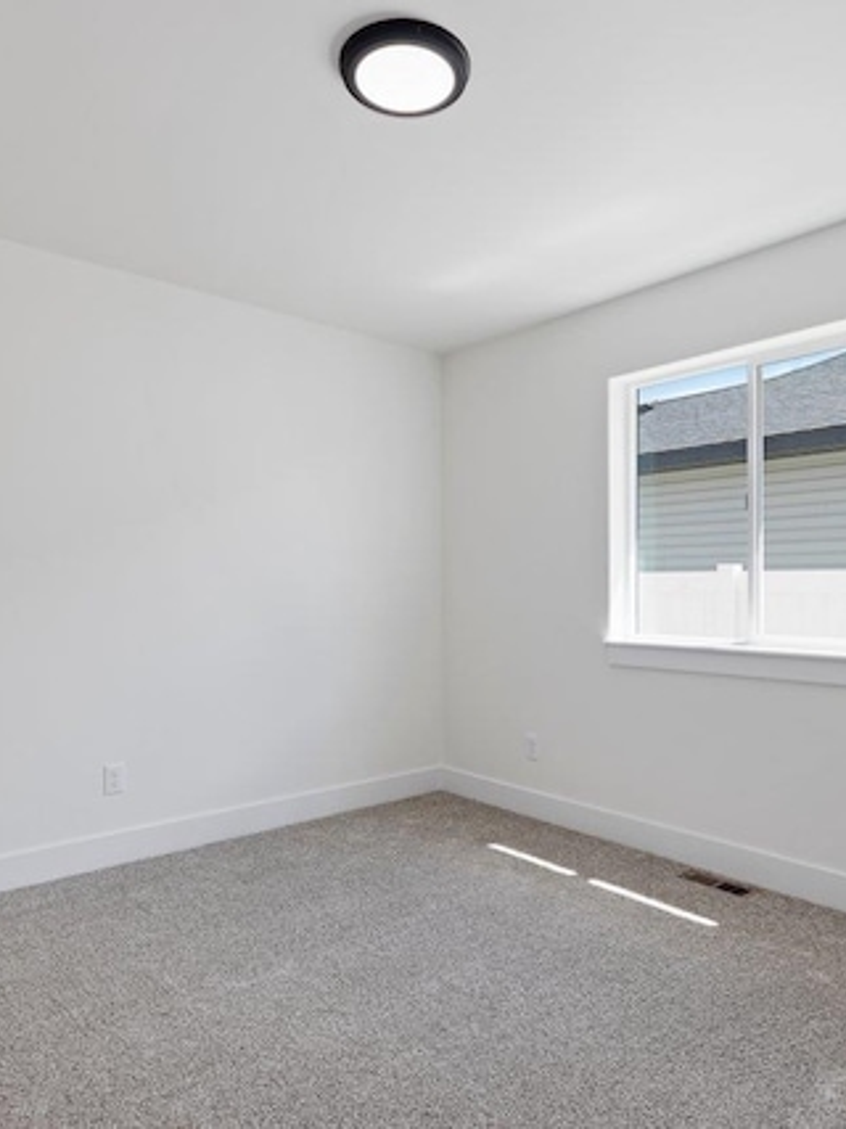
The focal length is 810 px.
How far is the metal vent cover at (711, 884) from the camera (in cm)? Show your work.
Endpoints: (681, 872), (751, 893)
Real span ≈ 28.4 cm
Span in the image = sqrt((751 - 681)^2 + (893 - 872)^2) = 73 px
Depth = focal length * real span / span in the image = 810 * 28.4 / 73 = 315.1 cm
